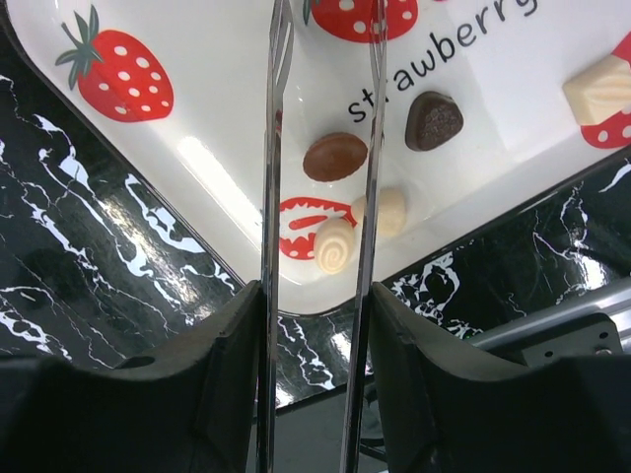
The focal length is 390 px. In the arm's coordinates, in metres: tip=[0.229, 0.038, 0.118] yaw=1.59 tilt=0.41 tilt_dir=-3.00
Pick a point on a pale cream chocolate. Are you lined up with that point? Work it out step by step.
Pale cream chocolate: at (598, 93)
Where the gripper would land: (325, 196)
Gap right in the image ≈ 0.142 m
Gap up in the image ≈ 0.062 m
Image right, in the arm's axes = (cos(yaw), sin(yaw)) = (cos(1.59), sin(1.59)) = (-0.019, 1.000)
Image up, in the arm's axes = (-sin(yaw), cos(yaw)) = (-1.000, -0.019)
Move = gap right * image right + gap up * image up = 0.142 * (-0.019, 1.000) + 0.062 * (-1.000, -0.019) = (-0.065, 0.141) m
Target = tip + move = (0.229, 0.038) + (-0.065, 0.141) = (0.164, 0.179) m
Distance to move = sqrt((-0.065)^2 + 0.141^2) = 0.155 m
Lined up (within 0.02 m)? 0.155 >= 0.02, so no
